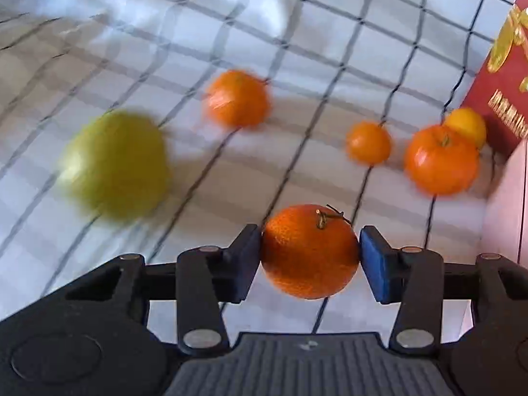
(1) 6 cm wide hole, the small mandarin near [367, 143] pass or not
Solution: yep
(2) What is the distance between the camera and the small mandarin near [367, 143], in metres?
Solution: 0.228 m
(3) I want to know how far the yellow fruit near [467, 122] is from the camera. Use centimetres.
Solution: 23.8 cm
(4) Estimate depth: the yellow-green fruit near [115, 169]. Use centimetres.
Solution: 15.5 cm
